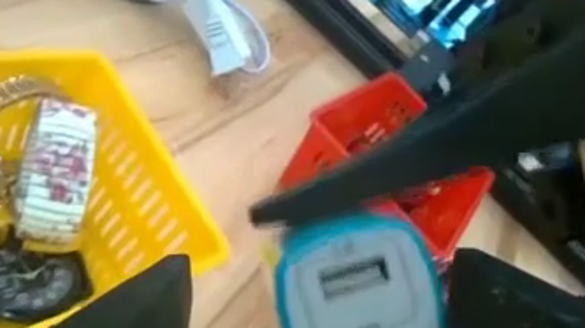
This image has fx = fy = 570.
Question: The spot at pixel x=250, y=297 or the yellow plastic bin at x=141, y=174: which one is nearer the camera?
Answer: yellow plastic bin at x=141, y=174

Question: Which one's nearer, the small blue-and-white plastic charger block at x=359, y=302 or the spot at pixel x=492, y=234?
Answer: small blue-and-white plastic charger block at x=359, y=302

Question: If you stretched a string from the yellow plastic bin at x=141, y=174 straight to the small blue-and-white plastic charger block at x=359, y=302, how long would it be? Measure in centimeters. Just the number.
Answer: 14.9

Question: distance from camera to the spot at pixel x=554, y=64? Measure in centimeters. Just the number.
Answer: 11.0

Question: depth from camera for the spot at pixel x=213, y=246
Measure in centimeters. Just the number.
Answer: 22.1

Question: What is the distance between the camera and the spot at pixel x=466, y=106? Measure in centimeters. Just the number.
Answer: 11.5

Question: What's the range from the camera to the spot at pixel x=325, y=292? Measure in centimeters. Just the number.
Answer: 11.3

